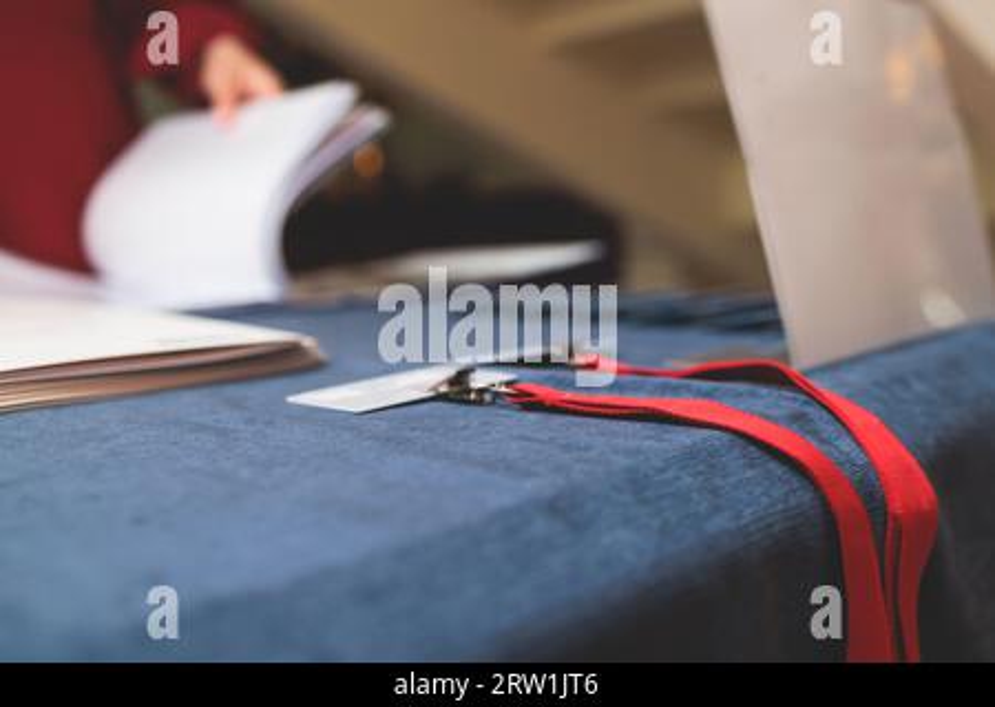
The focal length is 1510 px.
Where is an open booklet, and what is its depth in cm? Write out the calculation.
Position in the image: (217, 197)
Endpoints: (100, 277), (372, 107)
Size in the image = sqrt((372 - 100)^2 + (277 - 107)^2) = 321 px
Actual size ≈ 25.0 cm
Depth = focal length * actual size / size in the image = 1510 * 25.0 / 321 = 117.6 cm
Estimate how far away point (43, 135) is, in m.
1.391
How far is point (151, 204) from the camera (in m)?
1.208
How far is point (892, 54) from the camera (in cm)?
85.5
